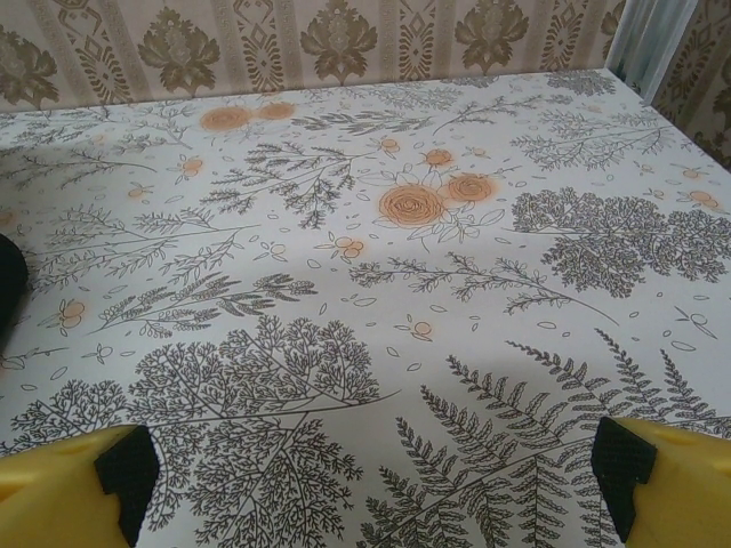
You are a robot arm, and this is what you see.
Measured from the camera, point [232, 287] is 232 mm away.
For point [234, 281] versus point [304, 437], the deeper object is point [234, 281].
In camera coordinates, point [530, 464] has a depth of 168 mm.
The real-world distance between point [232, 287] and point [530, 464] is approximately 161 mm.
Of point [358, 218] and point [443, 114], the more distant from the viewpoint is point [443, 114].
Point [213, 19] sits 377 mm from the camera.
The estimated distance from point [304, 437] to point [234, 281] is 96 mm.
